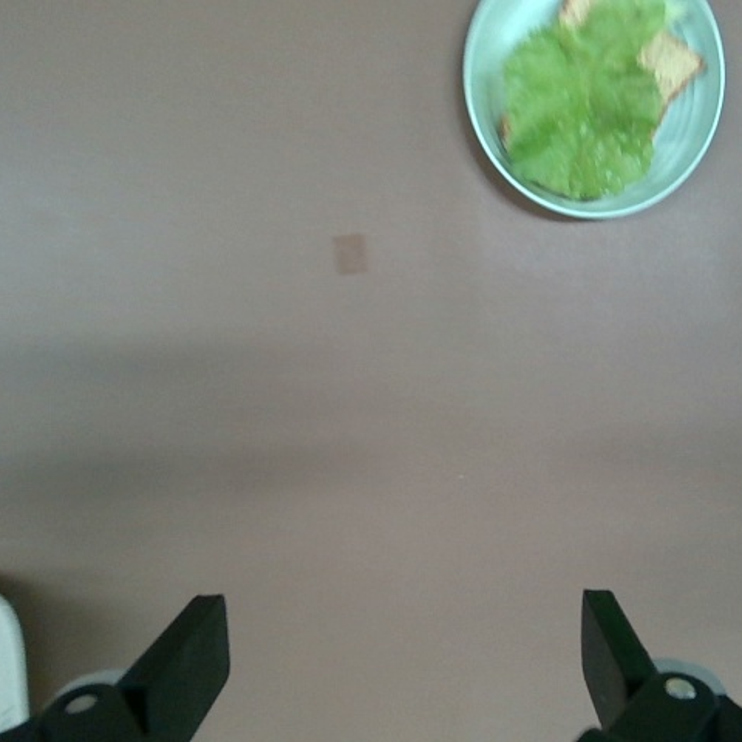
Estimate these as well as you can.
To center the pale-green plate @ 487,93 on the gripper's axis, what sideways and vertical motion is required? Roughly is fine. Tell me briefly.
The gripper should go 41 mm right and 248 mm up.
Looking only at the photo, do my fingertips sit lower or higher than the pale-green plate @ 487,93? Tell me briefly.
The fingertips are lower in the photo.
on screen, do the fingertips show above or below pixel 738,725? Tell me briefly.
In the 2D image, the fingertips are above pixel 738,725.
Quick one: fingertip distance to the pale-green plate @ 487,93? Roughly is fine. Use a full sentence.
The gap from the gripper tips to the pale-green plate @ 487,93 is around 393 mm.
